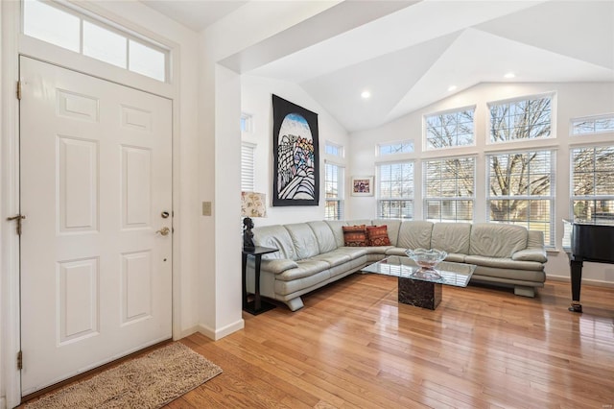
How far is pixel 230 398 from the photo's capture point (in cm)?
173

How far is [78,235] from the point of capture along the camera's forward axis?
6.35ft

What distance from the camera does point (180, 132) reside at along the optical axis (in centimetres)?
248

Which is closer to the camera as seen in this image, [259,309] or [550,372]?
[550,372]

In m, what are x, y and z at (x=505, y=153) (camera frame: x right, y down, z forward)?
(3.42, -0.89, 4.75)

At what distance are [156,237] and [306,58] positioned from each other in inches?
114

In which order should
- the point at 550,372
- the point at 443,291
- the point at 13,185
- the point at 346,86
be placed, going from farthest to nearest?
the point at 346,86 > the point at 443,291 > the point at 550,372 > the point at 13,185

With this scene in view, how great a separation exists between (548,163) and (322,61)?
3.96m

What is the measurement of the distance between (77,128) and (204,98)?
100cm

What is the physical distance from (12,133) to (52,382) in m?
1.62

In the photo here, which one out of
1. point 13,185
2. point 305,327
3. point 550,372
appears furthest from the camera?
point 305,327

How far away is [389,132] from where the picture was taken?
5934 mm

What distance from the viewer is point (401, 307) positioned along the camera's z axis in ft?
10.6

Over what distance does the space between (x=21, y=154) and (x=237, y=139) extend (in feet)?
4.85

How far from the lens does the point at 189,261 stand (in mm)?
2551

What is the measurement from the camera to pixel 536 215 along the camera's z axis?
457 centimetres

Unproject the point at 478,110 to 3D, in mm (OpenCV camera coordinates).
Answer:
(3089, -1687, 4973)

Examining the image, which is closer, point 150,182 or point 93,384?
point 93,384

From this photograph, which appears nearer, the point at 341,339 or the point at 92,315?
the point at 92,315

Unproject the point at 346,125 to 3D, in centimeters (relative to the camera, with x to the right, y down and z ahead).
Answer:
(89, -177, 615)

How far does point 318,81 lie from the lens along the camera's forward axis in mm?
4656

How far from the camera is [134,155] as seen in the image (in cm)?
222

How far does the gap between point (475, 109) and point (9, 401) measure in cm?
657
